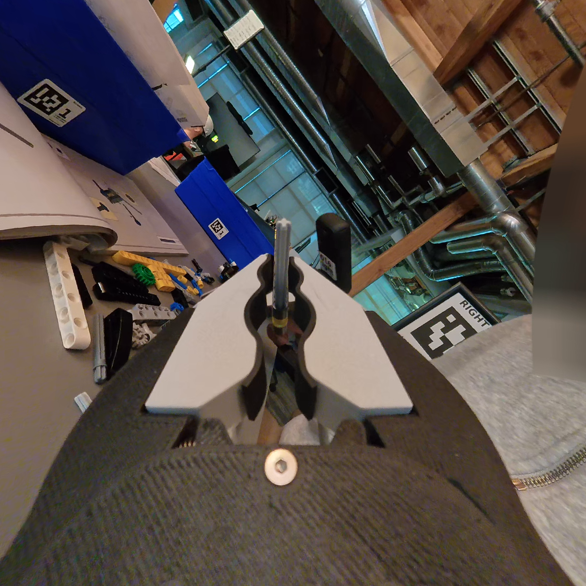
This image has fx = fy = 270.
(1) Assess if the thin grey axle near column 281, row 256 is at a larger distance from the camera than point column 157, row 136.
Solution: no
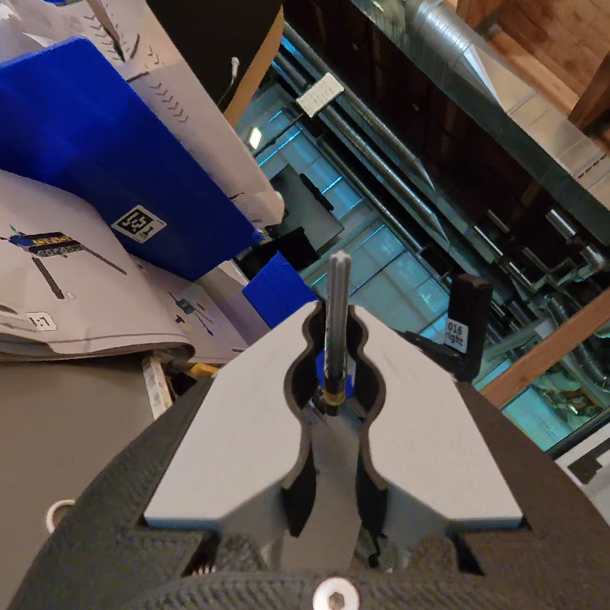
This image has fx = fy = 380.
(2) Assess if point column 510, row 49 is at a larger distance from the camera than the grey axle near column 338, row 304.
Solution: yes
